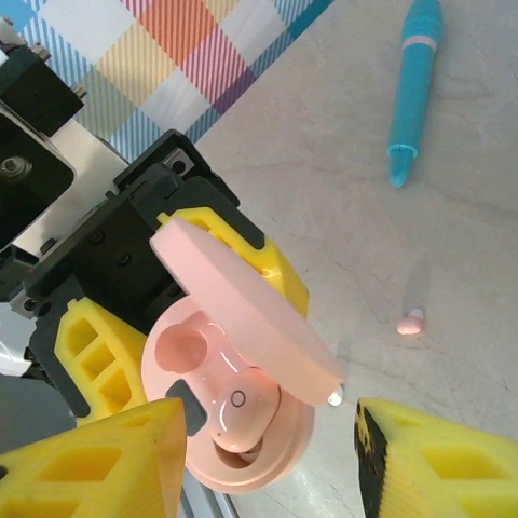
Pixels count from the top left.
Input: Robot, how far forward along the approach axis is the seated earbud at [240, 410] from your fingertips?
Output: To be level with the seated earbud at [240, 410], the gripper must still advance 0.5 inches.
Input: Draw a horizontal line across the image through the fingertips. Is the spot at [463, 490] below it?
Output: Yes.
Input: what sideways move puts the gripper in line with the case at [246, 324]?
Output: I need to move sideways to line up with the case at [246, 324], and the move is 0.2 inches to the left.
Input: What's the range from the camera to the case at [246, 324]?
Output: In this image, the depth of the case at [246, 324] is roughly 3.3 inches.
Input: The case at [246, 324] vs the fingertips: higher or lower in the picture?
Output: In the picture, the case at [246, 324] appears higher than the fingertips.
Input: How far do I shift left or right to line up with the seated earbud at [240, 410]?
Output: Taken left-right from the claw, the seated earbud at [240, 410] is located 0.3 inches to the left.
